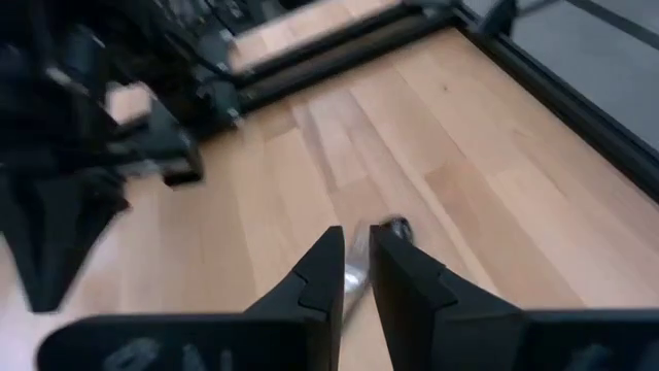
Seen from the camera, the surface at (610, 128) lies at a depth of 11.6in.
From where the picture was taken, the surface at (274, 136) is about 16.3in away.
In the comparison between the surface at (444, 217) and the surface at (8, 94), the closer to the camera is the surface at (8, 94).
